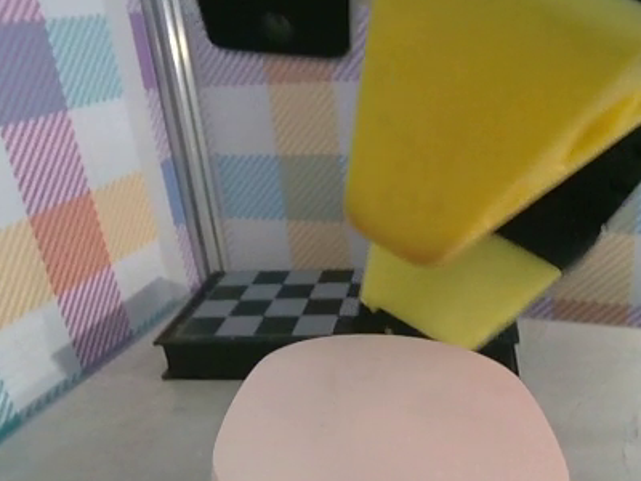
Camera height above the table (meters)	0.33
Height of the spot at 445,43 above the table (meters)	0.33
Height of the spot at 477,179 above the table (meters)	0.31
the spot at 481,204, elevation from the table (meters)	0.31
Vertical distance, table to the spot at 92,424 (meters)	0.00
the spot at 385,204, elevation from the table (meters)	0.31
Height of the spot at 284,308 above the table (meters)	0.04
